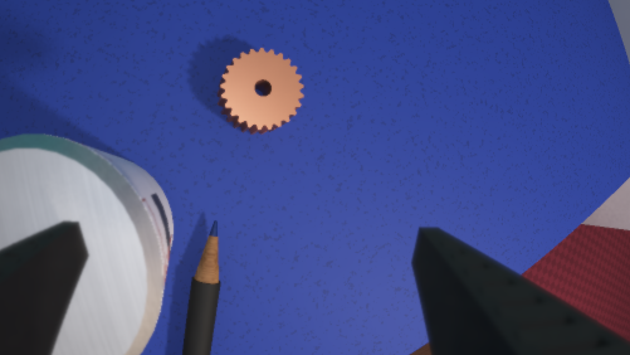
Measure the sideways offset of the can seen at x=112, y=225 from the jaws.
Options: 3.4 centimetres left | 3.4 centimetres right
3.4 centimetres left
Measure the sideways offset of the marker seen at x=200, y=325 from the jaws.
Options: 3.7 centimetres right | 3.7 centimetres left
3.7 centimetres left
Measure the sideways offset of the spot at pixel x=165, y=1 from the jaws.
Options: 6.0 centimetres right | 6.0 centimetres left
6.0 centimetres left
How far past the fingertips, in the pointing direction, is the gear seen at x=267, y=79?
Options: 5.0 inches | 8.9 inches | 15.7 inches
5.0 inches
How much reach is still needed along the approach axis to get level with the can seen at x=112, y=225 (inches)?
0.4 inches
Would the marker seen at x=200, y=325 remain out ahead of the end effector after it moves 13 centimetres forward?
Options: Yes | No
No
